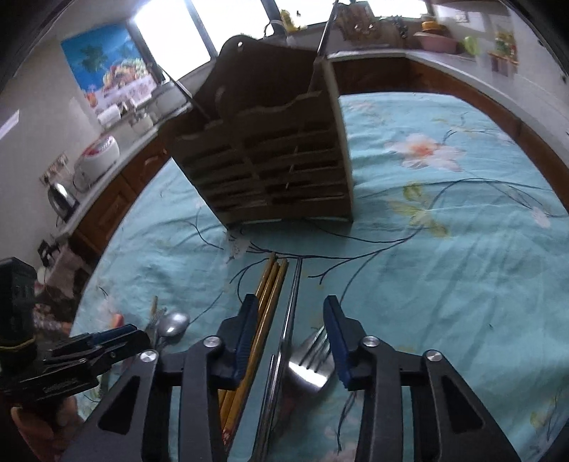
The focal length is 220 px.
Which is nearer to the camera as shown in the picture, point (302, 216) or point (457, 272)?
point (457, 272)

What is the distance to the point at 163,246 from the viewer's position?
243 millimetres

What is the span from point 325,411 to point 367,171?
0.214 metres

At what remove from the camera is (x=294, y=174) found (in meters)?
0.154

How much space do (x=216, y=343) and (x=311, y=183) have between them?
0.414 ft

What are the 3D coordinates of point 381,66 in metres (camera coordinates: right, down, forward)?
(0.454, -0.866, 0.733)

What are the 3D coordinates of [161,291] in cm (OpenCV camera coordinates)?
(-13.3, 5.0, 19.7)

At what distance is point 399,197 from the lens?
0.574 ft

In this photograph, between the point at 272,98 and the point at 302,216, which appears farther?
the point at 302,216

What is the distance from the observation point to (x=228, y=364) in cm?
7.1

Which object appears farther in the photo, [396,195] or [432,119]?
[432,119]

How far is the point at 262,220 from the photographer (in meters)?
0.204

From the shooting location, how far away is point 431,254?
0.134 m

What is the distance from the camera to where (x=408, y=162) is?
0.200 m

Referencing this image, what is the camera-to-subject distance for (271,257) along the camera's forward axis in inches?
6.96

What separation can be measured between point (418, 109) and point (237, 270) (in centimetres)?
37.7

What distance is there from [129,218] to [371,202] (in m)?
0.421
